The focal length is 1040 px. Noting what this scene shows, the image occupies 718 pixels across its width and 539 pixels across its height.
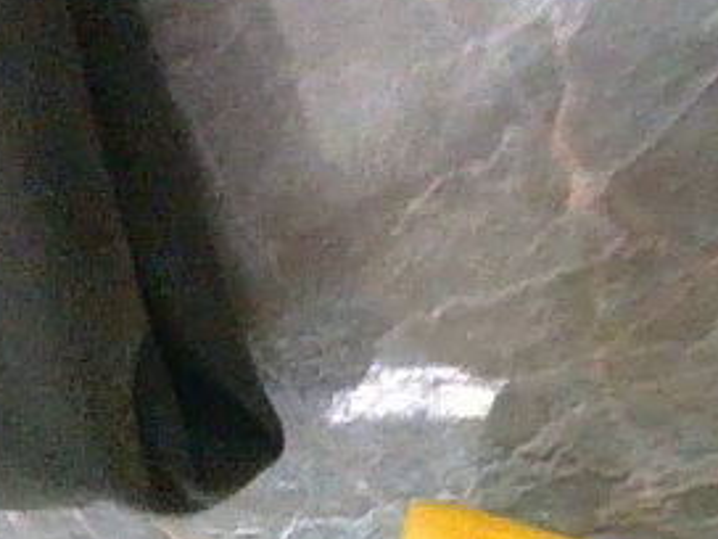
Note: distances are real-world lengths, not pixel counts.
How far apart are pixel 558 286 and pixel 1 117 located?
56 millimetres

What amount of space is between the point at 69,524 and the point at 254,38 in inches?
2.94

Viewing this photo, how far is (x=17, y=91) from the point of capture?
0.10m

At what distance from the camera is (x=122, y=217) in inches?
4.40

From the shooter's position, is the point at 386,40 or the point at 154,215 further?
the point at 154,215

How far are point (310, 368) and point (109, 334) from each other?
0.02 meters

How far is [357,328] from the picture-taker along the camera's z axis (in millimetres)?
102

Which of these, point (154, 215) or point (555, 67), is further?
point (154, 215)

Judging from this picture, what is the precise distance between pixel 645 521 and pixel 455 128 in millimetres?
37

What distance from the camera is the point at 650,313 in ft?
0.29

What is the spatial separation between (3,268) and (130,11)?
32mm

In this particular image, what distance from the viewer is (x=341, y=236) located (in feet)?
0.32

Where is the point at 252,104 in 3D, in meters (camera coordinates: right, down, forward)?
(-0.010, -0.016, 0.098)

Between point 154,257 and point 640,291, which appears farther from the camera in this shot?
point 154,257

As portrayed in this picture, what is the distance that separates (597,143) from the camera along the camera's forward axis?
84 millimetres

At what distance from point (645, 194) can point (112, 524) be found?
0.265 feet

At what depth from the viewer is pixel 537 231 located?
8.9 centimetres

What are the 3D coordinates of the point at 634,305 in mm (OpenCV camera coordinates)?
(22, 3, 88)

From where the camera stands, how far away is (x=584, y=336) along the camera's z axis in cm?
9.1

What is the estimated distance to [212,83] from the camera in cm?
9.9

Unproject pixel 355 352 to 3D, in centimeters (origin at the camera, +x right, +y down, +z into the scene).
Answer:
(-0.1, 0.8, 10.3)
